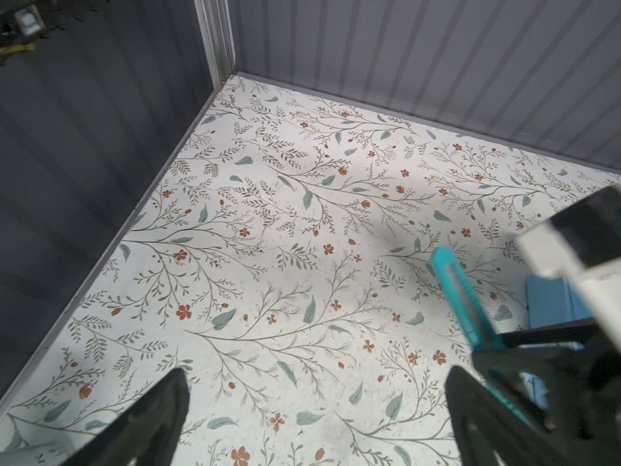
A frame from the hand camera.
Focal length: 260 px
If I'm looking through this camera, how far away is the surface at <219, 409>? 11.4 in
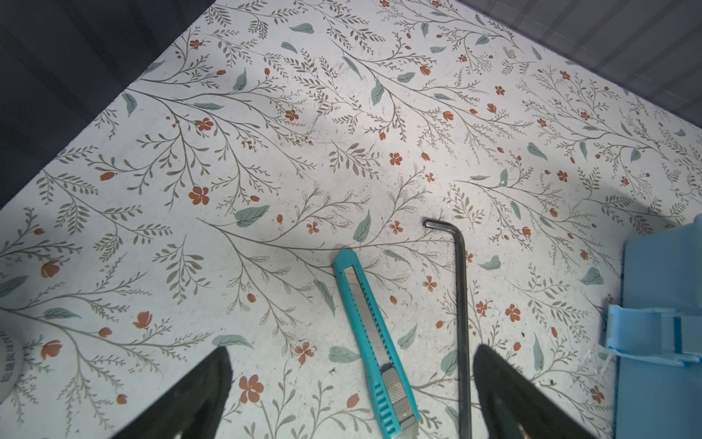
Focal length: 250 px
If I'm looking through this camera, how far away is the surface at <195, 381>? 3.0 in
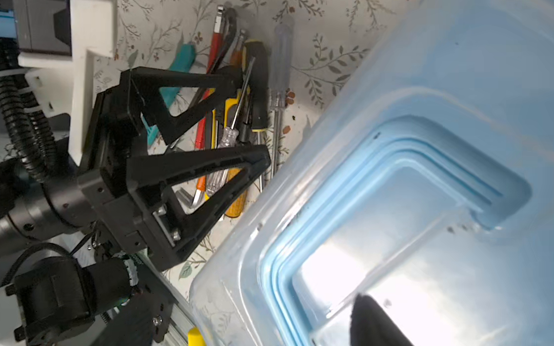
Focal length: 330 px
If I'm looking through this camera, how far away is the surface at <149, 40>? 17.0 in
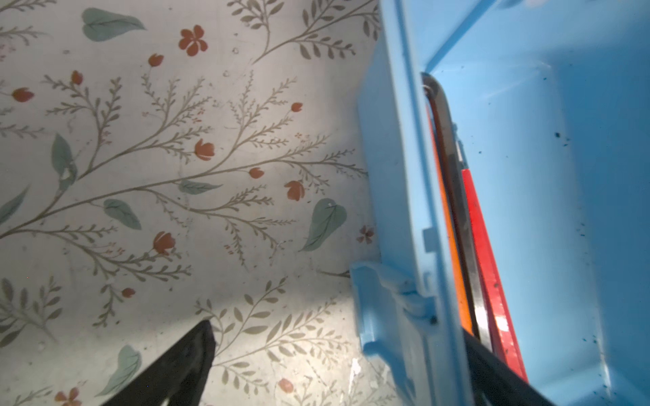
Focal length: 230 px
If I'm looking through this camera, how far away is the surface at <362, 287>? 5.4 in
